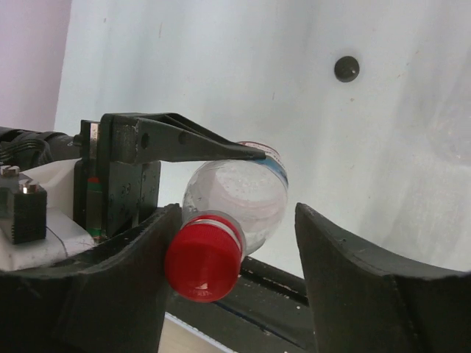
1. If the bottle at (234, 198) were picked up and set down right beside the red cap at (203, 257), would it have moved mostly away from the camera or toward the camera?
toward the camera
2. To make 'the red cap at (203, 257) is ___ the camera than the bottle at (234, 198)' true, which would you put in the blank, closer to or farther from?
closer to
3. After mirroring the image left-to-right, which would appear higher, the bottle at (234, 198) or the red cap at (203, 257)?
the bottle
